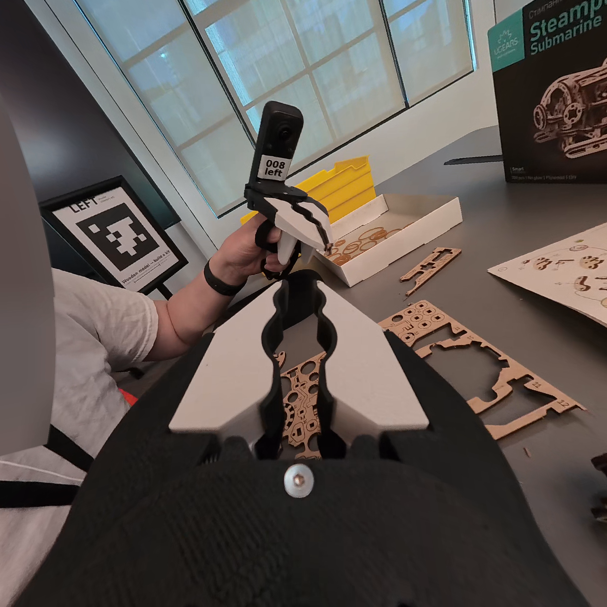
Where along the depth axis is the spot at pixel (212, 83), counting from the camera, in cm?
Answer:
The depth is 229.9 cm.
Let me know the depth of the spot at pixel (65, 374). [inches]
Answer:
Roughly 10.3 in from the viewpoint.
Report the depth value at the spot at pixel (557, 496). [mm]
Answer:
About 109 mm.
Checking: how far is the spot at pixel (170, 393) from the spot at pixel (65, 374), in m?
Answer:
Straight line: 0.285 m.
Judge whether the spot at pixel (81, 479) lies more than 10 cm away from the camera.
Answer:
Yes
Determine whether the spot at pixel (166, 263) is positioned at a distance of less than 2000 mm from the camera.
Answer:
Yes
